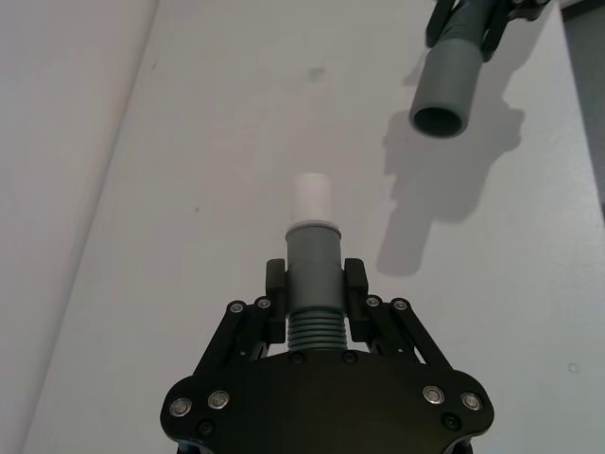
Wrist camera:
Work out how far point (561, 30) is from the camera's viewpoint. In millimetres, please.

283

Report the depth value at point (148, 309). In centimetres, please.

34.3

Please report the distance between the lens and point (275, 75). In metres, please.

0.397

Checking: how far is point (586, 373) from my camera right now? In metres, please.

0.195

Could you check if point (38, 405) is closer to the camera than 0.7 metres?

yep

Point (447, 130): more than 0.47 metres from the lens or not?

nope

